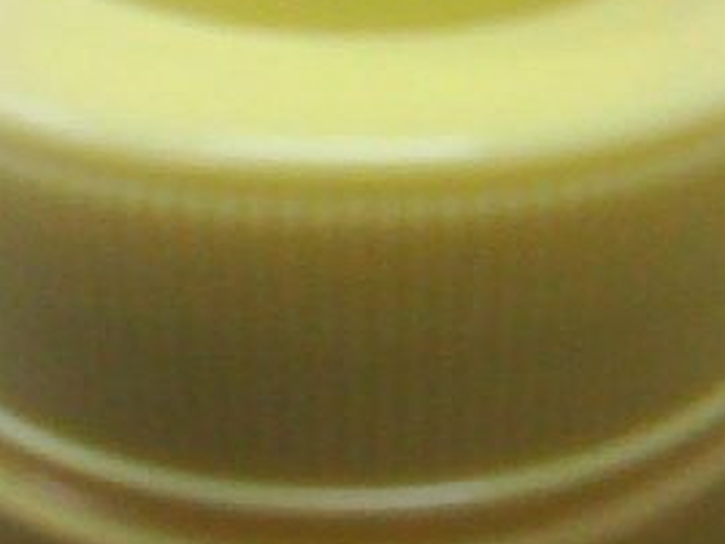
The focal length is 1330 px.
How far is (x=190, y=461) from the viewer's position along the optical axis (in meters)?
0.063

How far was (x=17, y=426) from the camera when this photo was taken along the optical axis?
0.066 m

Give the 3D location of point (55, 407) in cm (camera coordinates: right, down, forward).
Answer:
(-1.5, 0.6, 6.4)

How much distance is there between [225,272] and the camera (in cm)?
5.6

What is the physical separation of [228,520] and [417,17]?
2.5 centimetres

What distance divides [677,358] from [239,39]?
27 mm

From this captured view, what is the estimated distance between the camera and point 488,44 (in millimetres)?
59

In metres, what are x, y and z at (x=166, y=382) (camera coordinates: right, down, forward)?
(-0.009, 0.005, 0.061)

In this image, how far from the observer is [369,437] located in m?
0.061

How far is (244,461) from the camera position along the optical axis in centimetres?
6.3

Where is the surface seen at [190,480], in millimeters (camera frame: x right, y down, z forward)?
(-8, 10, 64)

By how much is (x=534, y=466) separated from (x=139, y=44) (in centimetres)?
2.8

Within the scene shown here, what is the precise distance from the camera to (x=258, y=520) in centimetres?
6.4

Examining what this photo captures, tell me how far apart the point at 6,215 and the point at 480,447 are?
0.079 ft

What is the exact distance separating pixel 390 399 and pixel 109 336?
13 millimetres

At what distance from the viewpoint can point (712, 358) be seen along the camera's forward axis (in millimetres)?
69

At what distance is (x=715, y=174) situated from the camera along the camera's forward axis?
60 mm
